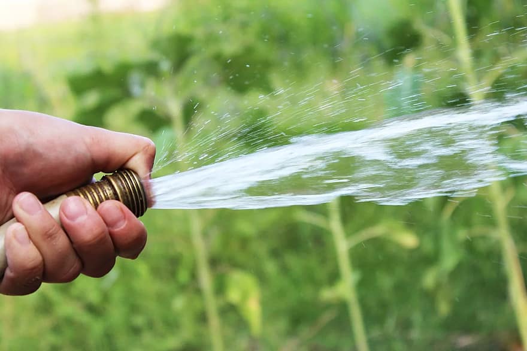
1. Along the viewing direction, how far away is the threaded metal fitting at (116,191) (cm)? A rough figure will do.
about 52cm
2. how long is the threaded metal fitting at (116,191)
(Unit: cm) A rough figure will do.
about 4cm
